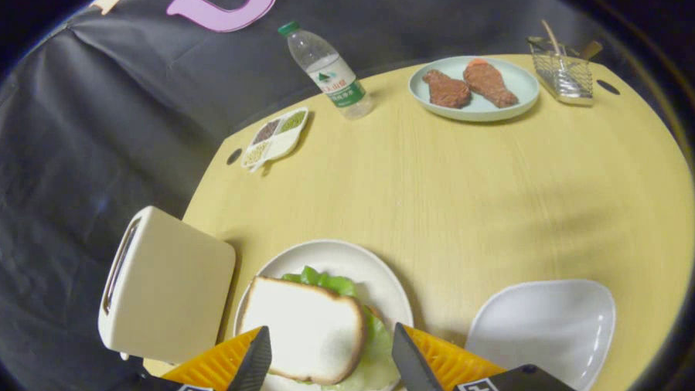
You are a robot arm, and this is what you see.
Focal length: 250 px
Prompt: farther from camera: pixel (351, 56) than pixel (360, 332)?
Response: yep

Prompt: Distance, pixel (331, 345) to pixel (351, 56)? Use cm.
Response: 67.0 centimetres

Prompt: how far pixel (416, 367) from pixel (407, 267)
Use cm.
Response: 15.8 centimetres

